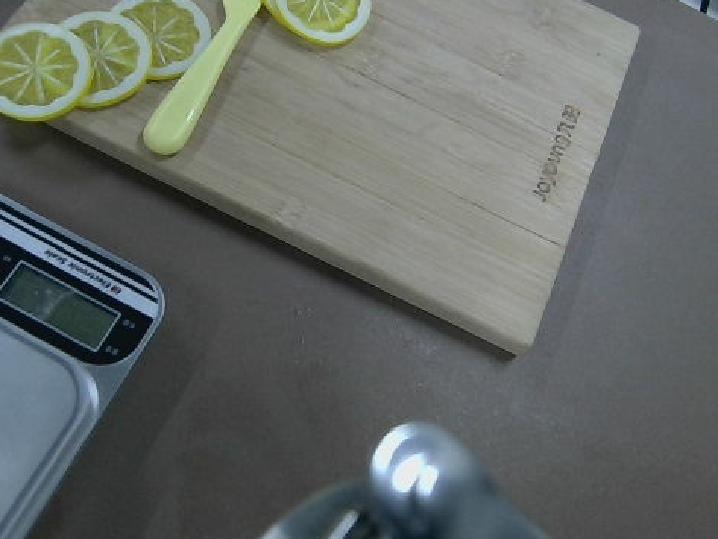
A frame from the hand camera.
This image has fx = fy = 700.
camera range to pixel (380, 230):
372 mm
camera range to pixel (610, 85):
438 mm
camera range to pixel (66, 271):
324 mm
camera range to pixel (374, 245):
368 mm
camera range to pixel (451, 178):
392 mm
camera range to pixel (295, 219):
364 mm
